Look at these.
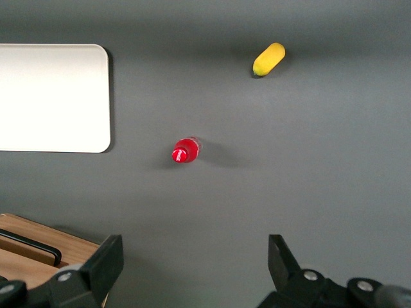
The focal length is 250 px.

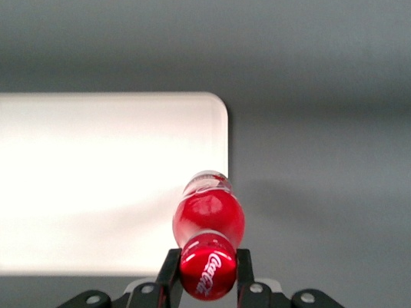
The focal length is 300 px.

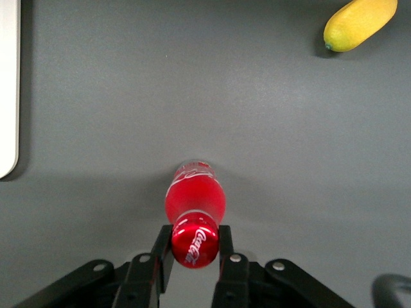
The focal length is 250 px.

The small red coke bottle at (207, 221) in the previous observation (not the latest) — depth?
Roughly 17.1 centimeters
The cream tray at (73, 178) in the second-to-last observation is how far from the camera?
Roughly 45.5 centimeters
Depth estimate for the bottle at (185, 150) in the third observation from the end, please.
Roughly 45.2 centimeters
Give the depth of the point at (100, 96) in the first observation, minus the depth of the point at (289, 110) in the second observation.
18.3 centimeters
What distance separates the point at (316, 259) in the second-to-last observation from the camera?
Roughly 43.3 centimeters
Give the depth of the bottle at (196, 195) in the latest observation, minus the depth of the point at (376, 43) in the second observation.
-25.0 centimeters
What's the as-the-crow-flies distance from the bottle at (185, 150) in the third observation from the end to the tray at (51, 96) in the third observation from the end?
Roughly 42.0 centimeters
